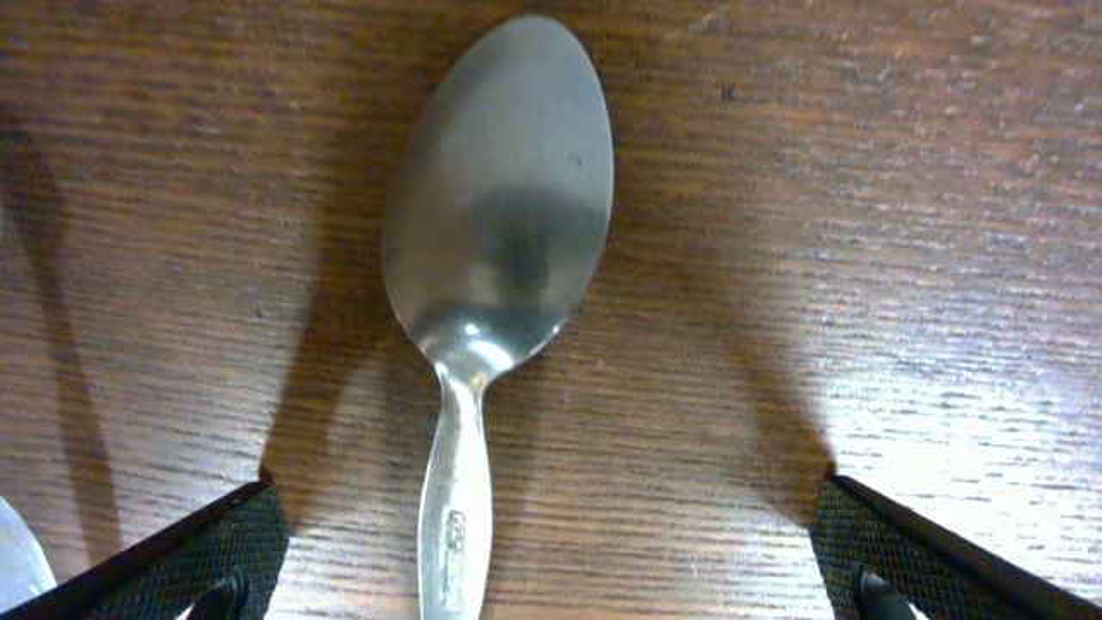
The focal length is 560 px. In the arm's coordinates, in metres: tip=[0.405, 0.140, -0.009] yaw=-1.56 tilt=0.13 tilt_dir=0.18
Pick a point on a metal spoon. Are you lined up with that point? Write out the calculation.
Metal spoon: pixel (500, 207)
Spot straight below the gripper: (547, 501)
Offset right in the image ≈ -0.005 m
Offset up in the image ≈ 0.052 m
Image right, in the arm's axes = (cos(yaw), sin(yaw)) = (cos(-1.56), sin(-1.56)) = (0.011, -1.000)
Image up, in the arm's axes = (-sin(yaw), cos(yaw)) = (1.000, 0.011)
Move = offset right * image right + offset up * image up = -0.005 * (0.011, -1.000) + 0.052 * (1.000, 0.011) = (0.052, 0.006) m
Target = tip + move = (0.405, 0.140) + (0.052, 0.006) = (0.457, 0.146) m
Distance to move = sqrt(0.052^2 + 0.006^2) = 0.052 m
Lined up (within 0.02 m)? 0.052 >= 0.02, so no
